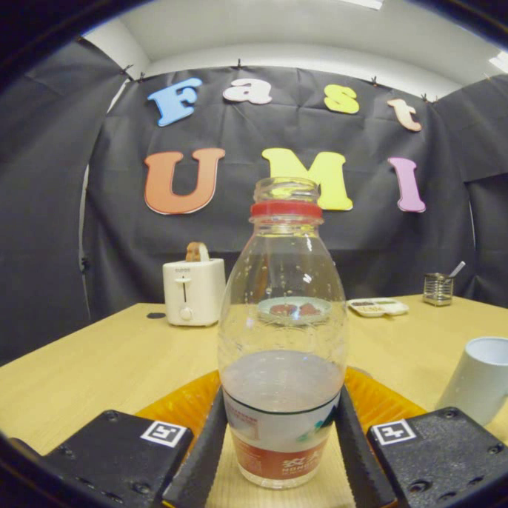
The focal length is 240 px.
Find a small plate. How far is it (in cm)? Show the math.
Position in the image: (287, 309)
Edge pixels: (258, 310), (330, 310)
Span in the image = 330 - 258 = 72 px
Real span ≈ 2.9 cm
Depth = focal length · real span / span in the image = 240 · 2.9 / 72 = 9.7 cm
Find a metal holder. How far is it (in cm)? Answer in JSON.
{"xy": [438, 282], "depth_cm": 64.3}
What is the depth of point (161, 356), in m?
0.335
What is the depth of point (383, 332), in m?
0.438
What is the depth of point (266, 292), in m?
0.094
